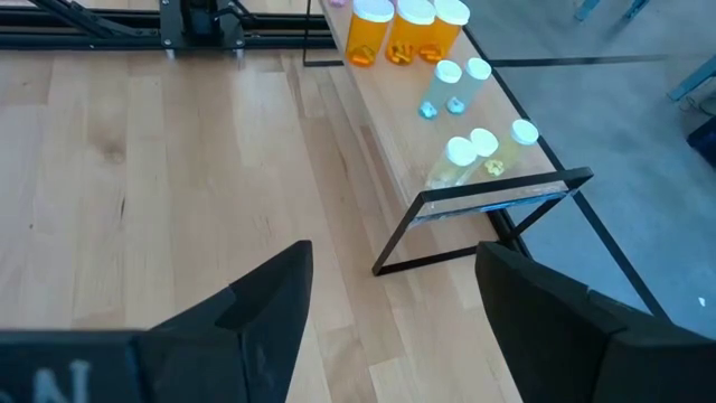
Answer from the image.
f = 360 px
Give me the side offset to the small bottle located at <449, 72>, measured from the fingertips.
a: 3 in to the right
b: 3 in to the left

a: 3 in to the right

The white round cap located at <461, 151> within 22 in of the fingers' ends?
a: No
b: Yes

b: Yes

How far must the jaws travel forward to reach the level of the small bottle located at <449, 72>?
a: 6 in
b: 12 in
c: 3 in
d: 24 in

b: 12 in

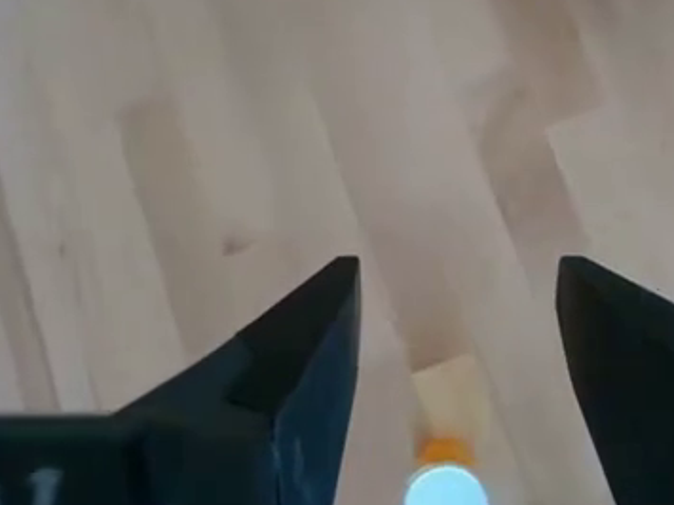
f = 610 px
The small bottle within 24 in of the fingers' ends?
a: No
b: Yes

b: Yes

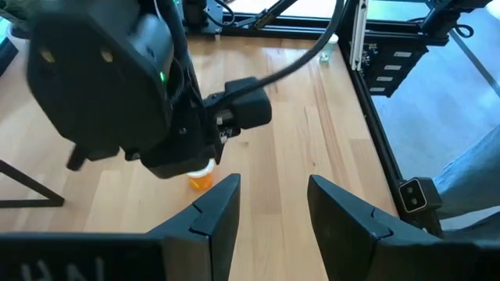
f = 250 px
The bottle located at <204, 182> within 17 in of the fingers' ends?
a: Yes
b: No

a: Yes

